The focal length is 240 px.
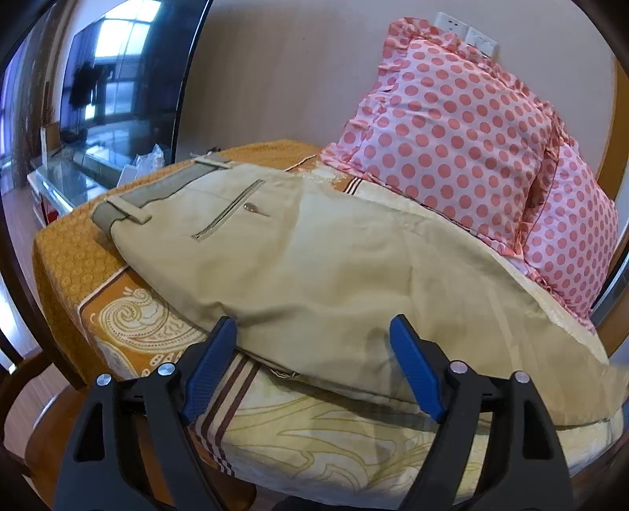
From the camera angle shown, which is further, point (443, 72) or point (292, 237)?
point (443, 72)

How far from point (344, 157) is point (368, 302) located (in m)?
0.429

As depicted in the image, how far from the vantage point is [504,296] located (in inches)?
8.95

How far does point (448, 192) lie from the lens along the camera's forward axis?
1.357 feet

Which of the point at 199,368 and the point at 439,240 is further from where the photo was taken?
the point at 439,240

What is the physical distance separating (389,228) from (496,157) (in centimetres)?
37.2

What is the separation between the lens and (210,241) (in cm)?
15.3

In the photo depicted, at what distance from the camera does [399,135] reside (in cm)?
40.9

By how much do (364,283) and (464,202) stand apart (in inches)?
15.23

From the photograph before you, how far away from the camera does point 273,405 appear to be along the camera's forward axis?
0.314ft

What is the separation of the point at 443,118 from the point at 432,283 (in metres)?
0.390

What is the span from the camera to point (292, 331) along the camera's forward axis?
115 mm

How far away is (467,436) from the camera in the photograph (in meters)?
0.040

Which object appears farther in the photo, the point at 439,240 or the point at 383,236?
the point at 439,240

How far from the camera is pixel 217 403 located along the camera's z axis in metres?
0.087

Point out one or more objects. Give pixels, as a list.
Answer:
- glass table (71, 177)

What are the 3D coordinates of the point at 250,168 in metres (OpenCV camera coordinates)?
(-0.078, -0.109, 0.274)

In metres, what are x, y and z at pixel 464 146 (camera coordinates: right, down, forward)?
(0.302, -0.224, 0.382)
